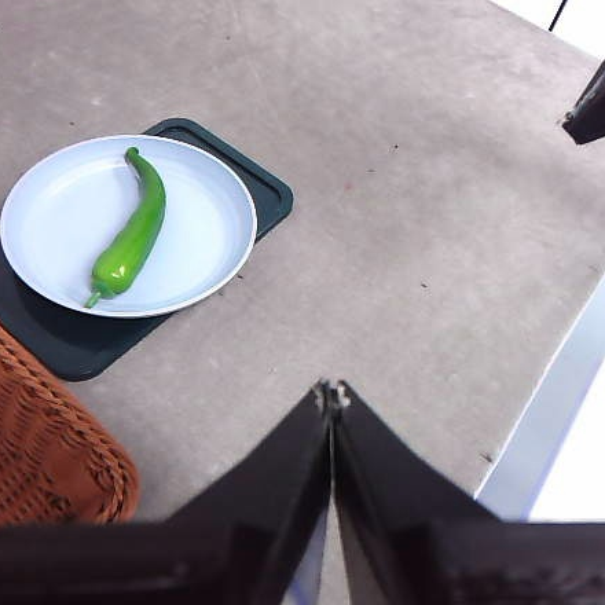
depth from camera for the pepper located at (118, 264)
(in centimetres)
The depth is 48.8 centimetres.
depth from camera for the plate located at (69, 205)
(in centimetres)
The depth is 54.4 centimetres.
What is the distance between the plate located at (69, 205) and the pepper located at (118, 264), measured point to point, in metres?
It's about 0.098 metres.
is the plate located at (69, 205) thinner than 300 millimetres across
yes
